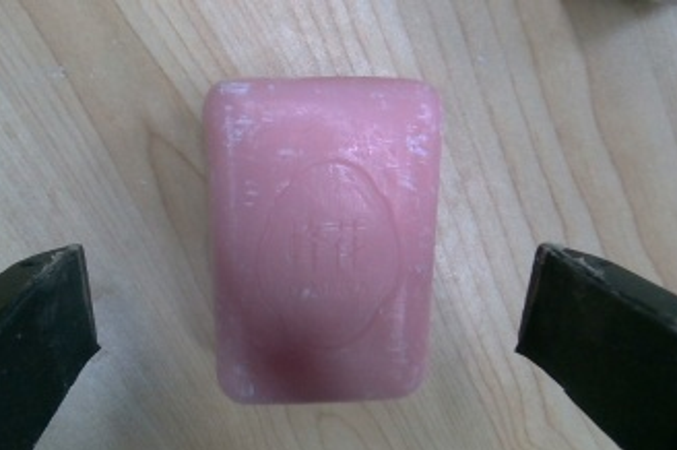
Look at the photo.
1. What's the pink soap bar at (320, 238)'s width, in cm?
4.9
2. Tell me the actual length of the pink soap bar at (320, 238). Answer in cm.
7.2
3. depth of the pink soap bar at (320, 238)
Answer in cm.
9.7
